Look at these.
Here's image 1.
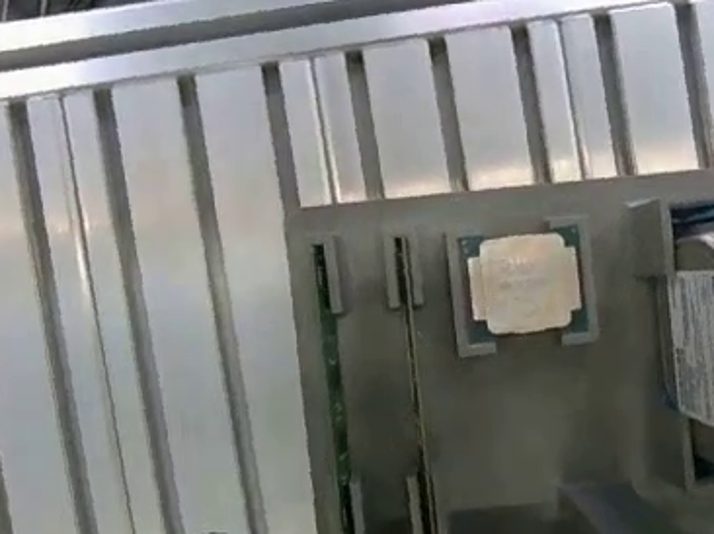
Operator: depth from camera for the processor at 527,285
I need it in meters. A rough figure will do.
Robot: 0.34 metres
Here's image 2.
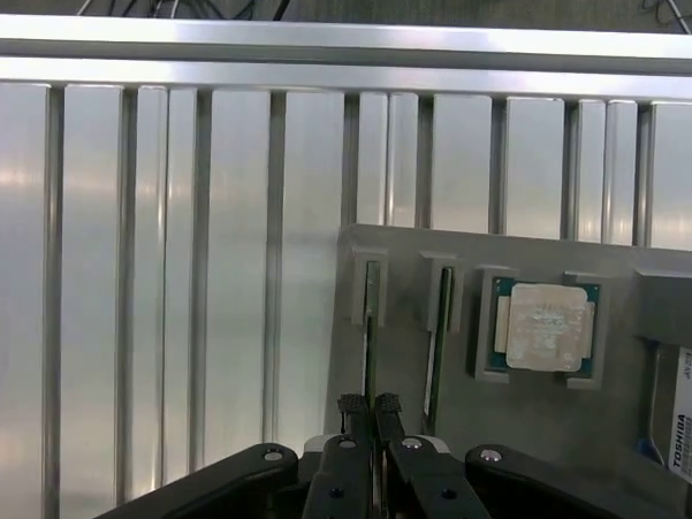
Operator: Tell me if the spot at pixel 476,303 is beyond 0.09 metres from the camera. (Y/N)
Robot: Y
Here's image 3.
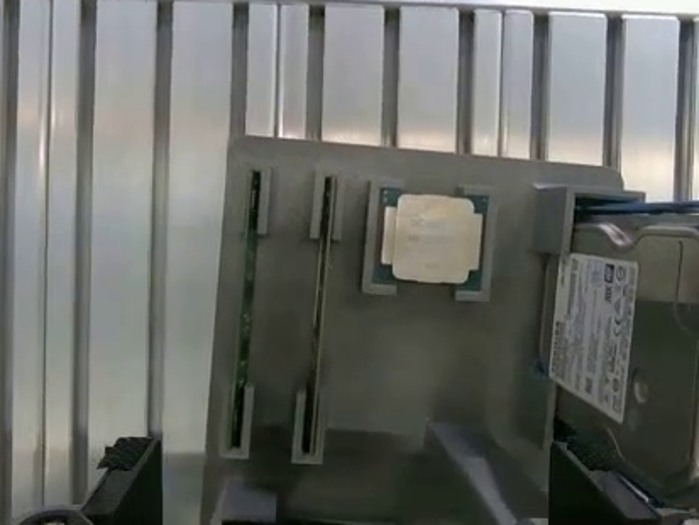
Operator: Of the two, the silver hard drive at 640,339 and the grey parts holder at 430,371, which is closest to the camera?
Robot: The silver hard drive
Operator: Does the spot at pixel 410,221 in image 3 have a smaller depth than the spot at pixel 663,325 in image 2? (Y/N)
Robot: N
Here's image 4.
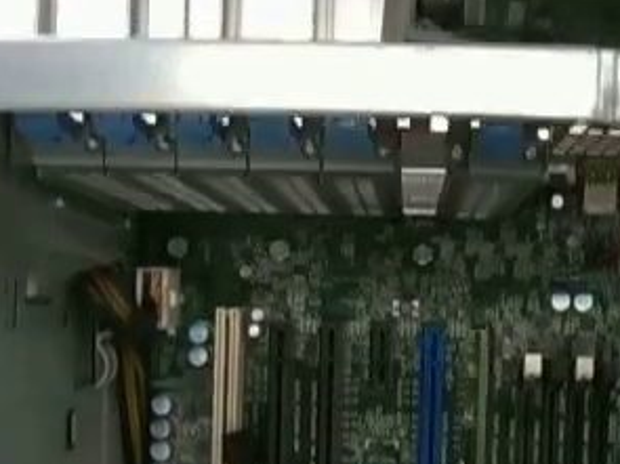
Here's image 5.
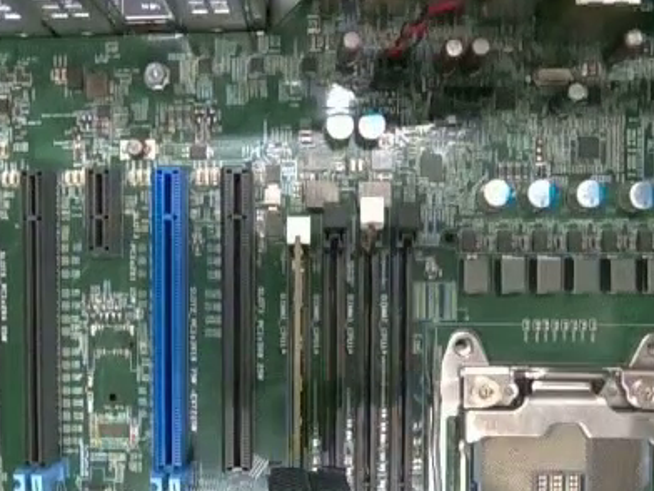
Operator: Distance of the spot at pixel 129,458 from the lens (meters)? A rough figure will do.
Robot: 0.20 metres
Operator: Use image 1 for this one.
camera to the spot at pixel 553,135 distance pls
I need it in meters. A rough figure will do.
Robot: 0.36 metres
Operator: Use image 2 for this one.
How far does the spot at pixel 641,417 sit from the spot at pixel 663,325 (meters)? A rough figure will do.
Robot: 0.05 metres
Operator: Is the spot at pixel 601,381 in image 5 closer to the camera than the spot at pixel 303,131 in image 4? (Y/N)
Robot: Y
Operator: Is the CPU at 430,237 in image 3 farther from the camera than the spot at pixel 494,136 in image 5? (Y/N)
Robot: Y
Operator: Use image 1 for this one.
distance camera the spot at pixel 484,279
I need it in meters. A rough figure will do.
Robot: 0.34 metres
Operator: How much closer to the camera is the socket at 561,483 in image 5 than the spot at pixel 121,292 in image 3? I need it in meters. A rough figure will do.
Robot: 0.15 metres
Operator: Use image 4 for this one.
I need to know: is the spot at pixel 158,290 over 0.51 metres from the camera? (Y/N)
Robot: N
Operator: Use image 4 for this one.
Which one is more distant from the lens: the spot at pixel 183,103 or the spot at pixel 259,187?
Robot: The spot at pixel 259,187
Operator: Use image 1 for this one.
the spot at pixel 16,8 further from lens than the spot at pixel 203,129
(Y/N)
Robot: Y
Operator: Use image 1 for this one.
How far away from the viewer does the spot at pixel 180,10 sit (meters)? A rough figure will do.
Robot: 0.37 metres
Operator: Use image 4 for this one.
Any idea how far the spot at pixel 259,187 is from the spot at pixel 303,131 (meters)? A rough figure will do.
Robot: 0.05 metres
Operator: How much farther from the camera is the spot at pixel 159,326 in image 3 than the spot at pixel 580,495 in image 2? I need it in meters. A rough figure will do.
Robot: 0.26 metres
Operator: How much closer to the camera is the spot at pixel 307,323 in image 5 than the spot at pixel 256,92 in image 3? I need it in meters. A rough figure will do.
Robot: 0.14 metres
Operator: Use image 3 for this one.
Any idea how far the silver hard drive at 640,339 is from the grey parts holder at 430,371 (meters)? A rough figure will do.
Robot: 0.12 metres
